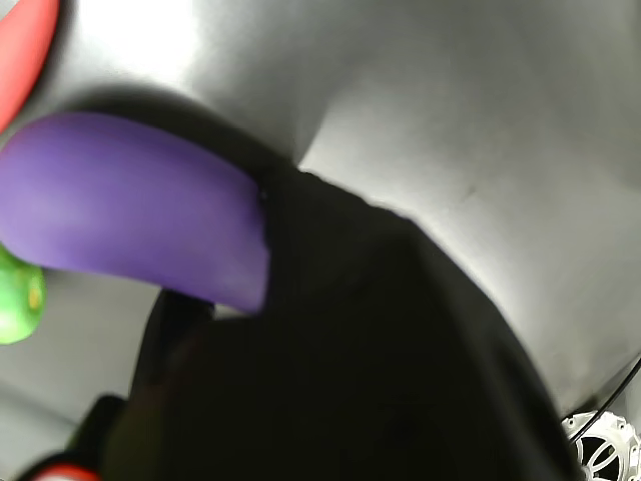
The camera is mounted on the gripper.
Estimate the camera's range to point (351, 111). ~0.117 m
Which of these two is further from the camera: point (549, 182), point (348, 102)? point (549, 182)
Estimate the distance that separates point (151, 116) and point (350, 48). ~0.058 m
